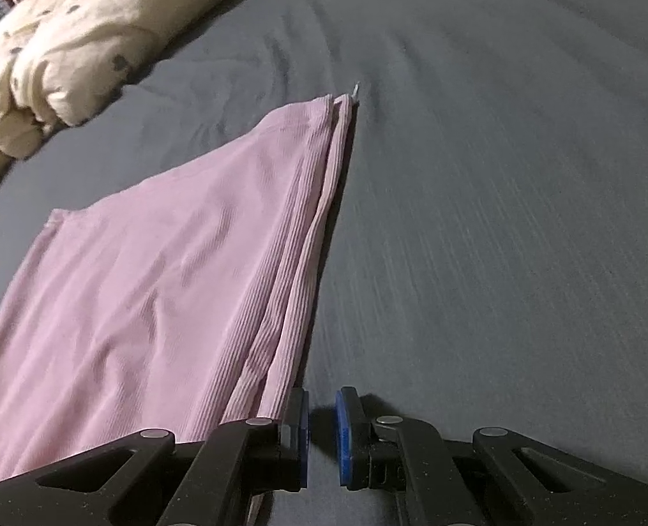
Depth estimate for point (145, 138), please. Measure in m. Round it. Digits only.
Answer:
0.42
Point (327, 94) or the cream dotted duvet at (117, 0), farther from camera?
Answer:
cream dotted duvet at (117, 0)
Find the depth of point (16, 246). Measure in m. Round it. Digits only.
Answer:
0.44
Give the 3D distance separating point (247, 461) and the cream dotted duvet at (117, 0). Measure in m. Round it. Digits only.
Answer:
0.64
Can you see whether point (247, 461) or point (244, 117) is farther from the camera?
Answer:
point (244, 117)
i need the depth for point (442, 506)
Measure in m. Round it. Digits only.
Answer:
0.06
